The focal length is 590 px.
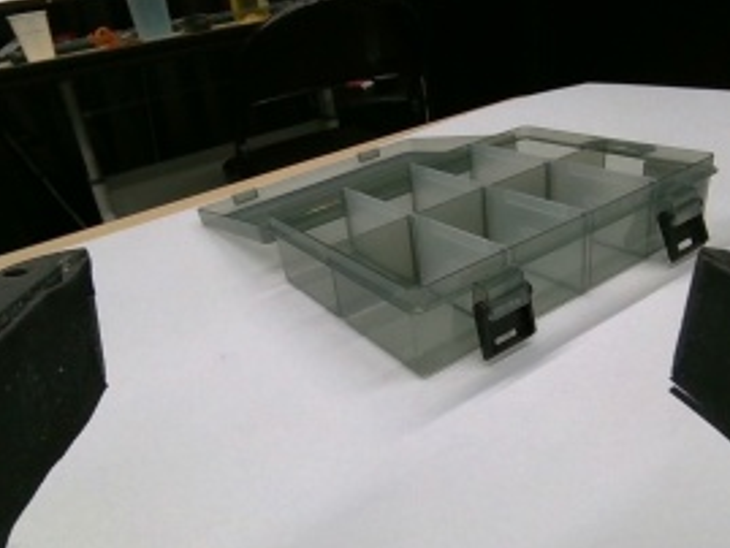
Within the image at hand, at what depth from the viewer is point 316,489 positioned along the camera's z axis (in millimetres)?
191

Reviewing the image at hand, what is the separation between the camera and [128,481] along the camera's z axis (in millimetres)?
205

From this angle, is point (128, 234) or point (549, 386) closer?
point (549, 386)

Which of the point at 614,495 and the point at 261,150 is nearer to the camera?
the point at 614,495

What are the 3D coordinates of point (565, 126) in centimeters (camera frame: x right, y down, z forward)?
(18.7, -13.8, 55.2)

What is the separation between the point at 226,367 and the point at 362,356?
61mm

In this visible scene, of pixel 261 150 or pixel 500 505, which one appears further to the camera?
pixel 261 150

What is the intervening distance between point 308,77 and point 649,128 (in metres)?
0.752

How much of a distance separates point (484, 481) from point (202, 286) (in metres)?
0.212

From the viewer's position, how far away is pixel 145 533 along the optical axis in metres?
0.184

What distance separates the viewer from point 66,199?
1588 millimetres

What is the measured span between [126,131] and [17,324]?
5.904 ft

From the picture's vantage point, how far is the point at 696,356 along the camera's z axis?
88 millimetres

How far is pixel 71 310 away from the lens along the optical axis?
81 mm

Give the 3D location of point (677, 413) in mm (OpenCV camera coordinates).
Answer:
(106, 48, 203)

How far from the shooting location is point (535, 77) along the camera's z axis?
1454 millimetres

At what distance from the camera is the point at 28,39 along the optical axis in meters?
1.156
